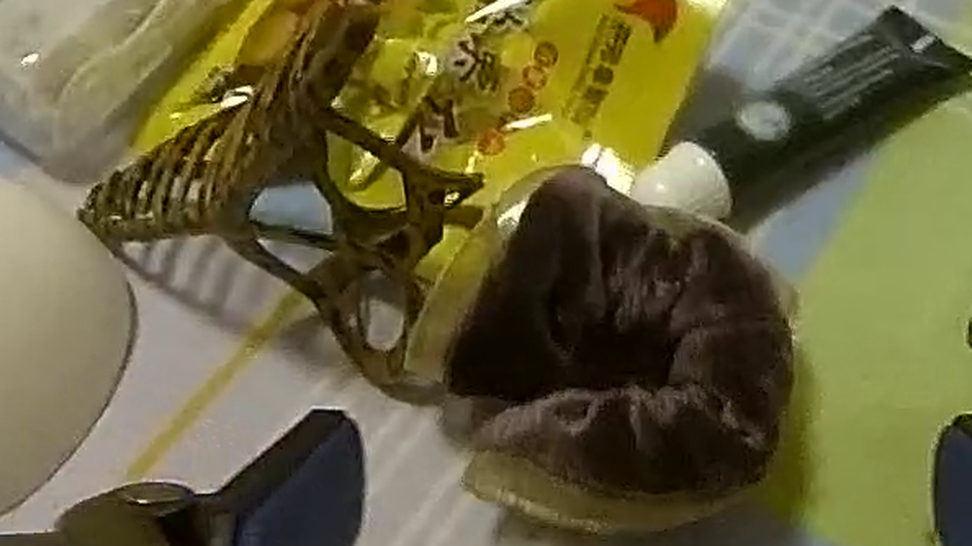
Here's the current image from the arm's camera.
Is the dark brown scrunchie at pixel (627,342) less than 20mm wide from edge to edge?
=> no
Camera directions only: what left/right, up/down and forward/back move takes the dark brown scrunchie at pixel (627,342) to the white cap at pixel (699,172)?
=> right 12mm; up 24mm; forward 40mm
